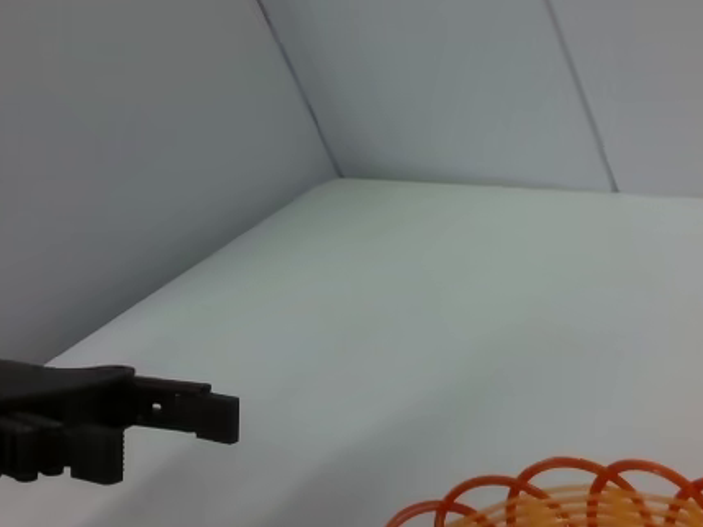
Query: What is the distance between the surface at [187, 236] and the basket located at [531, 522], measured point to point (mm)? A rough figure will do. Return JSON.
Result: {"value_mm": 675}
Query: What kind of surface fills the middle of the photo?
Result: It is a plain, flat, white surface like a tabletop.
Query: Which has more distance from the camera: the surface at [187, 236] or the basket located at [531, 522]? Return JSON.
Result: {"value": "surface at [187, 236]"}
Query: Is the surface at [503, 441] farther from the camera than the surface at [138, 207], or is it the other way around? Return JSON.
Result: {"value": "surface at [138, 207]"}
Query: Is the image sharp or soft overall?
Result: Soft
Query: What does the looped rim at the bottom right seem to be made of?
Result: It seems to be made of woven plastic or wicker-like strands.
